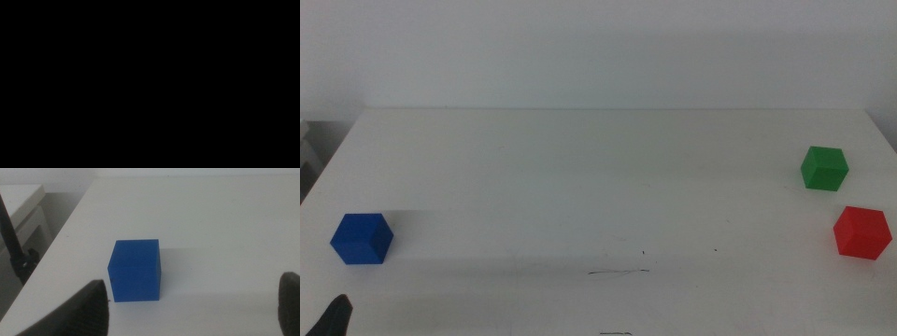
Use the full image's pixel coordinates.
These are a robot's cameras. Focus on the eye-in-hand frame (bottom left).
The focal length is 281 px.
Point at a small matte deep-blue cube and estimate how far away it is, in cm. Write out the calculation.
Position in the image: (135, 269)
Edge pixels: (133, 240), (135, 301)
Size in the image = sqrt((135 - 133)^2 + (301 - 240)^2) = 61 px
Actual size: about 7.0 cm
Depth = focal length * actual size / size in the image = 281 * 7.0 / 61 = 32.2 cm
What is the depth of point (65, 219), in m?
0.70
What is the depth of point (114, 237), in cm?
43.7
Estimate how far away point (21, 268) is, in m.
0.48
